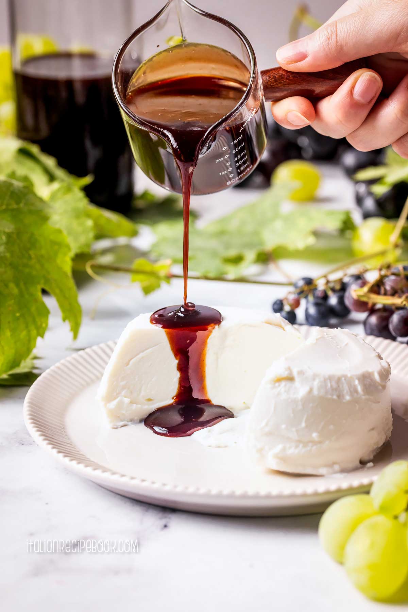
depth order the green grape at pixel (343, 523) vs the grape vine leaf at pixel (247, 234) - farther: grape vine leaf
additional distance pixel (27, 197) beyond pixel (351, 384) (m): 0.098
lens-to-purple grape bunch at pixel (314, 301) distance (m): 0.578
